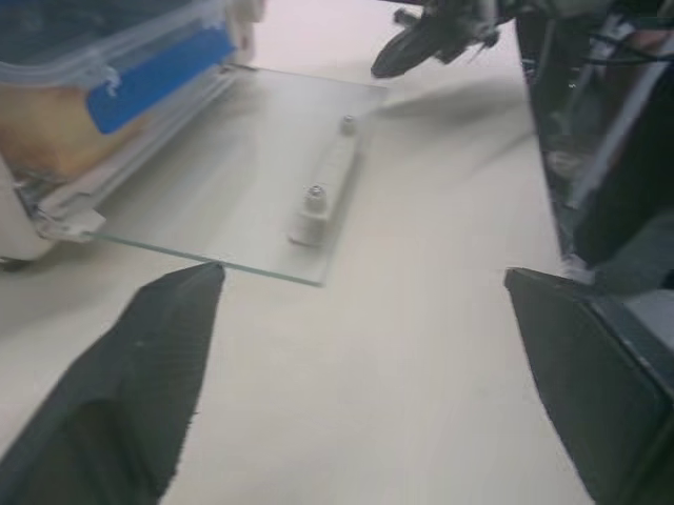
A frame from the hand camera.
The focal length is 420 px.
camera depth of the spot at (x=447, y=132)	13.6 inches.
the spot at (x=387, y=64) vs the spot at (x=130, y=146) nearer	The spot at (x=130, y=146).
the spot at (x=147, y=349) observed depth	2.4 inches.
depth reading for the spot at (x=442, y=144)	13.1 inches.
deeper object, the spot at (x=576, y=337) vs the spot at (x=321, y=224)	The spot at (x=321, y=224).
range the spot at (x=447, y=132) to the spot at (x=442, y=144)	0.8 inches.
